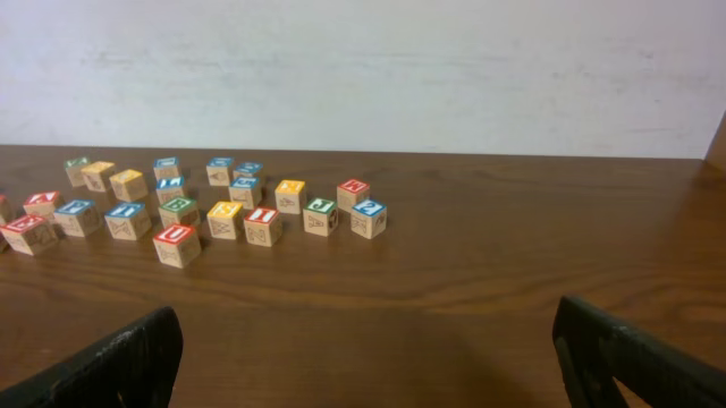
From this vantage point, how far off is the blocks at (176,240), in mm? 356 millimeters
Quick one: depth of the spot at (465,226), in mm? 432 millimeters
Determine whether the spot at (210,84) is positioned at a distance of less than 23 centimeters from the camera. no
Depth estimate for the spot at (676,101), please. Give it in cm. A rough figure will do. 55 centimeters
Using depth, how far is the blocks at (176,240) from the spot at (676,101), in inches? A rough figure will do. 28 inches
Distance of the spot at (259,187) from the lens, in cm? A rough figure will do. 47 centimeters
